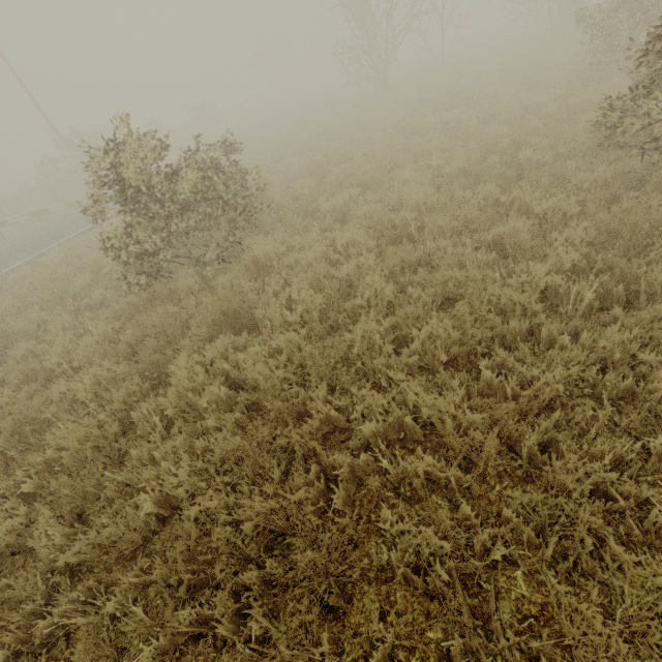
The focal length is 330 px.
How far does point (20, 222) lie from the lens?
63.1 feet

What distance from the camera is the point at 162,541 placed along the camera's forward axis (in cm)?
307

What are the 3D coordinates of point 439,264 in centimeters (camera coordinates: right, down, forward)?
(164, -101, 502)

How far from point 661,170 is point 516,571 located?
599 cm

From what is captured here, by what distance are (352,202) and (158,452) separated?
630 centimetres

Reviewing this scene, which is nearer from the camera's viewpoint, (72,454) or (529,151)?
(72,454)

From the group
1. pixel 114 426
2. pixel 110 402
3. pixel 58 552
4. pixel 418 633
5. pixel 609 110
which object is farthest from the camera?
pixel 609 110

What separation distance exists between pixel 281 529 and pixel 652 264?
4.79 meters

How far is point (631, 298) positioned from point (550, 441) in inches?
89.1

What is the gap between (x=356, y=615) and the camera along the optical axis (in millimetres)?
2250

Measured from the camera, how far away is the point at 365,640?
7.20ft

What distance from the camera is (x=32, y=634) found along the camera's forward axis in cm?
264

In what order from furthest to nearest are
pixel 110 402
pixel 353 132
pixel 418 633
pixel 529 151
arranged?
pixel 353 132, pixel 529 151, pixel 110 402, pixel 418 633

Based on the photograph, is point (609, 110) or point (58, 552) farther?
point (609, 110)

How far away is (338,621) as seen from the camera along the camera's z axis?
2307 millimetres

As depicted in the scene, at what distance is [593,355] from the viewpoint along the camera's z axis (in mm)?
3043

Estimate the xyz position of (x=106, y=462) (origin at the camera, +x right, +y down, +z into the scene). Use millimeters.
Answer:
(-2522, 1479, 3711)

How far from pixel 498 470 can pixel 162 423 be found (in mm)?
3755

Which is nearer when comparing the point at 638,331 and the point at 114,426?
the point at 638,331

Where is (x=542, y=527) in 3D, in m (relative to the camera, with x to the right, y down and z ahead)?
(1.49, 1.38, 2.32)

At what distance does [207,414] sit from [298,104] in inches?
1339

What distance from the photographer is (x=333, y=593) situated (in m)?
2.44
